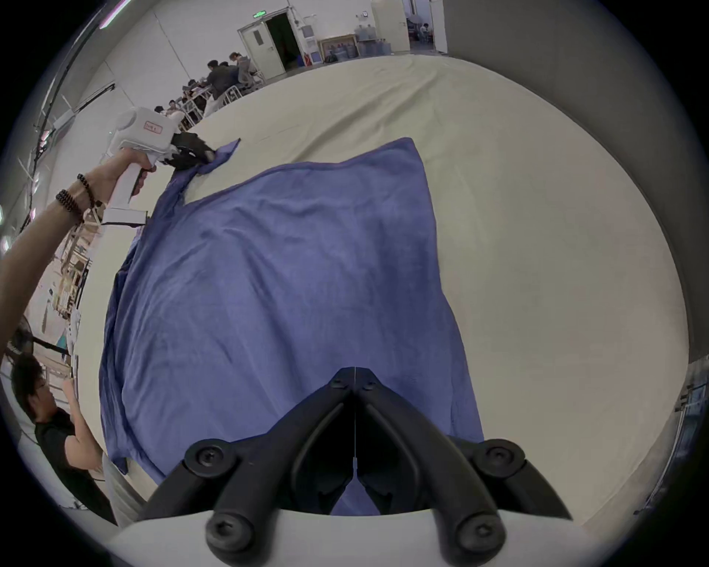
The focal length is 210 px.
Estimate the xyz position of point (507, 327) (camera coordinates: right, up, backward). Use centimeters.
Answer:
(10.0, -2.8, -11.2)

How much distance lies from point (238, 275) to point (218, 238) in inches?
2.53

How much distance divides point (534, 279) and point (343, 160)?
21.6cm

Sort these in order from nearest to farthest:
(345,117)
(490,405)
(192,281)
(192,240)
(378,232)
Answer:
(490,405)
(378,232)
(192,281)
(192,240)
(345,117)

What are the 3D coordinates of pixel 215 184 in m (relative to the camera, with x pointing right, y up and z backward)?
(-0.214, 0.154, -0.256)

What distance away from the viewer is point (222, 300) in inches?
6.56

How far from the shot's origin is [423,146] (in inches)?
7.73

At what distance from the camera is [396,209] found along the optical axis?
0.16 meters

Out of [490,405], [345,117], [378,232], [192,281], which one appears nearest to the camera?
[490,405]

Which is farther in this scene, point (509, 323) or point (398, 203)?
point (398, 203)

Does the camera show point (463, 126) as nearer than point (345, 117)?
Yes

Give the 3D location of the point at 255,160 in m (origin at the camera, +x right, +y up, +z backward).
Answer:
(-0.147, 0.183, -0.255)

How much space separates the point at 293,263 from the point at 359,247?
0.05 m

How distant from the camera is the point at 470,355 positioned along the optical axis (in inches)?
4.38

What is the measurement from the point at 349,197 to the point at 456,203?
3.74 inches

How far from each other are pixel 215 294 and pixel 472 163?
0.948ft

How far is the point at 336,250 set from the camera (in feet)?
0.52

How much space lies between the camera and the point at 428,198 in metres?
0.16

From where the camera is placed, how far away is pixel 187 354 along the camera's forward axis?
156mm

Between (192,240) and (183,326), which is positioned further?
(192,240)

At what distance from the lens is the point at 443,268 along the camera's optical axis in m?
0.14

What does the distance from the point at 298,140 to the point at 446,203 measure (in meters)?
0.23

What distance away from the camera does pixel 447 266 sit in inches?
5.39
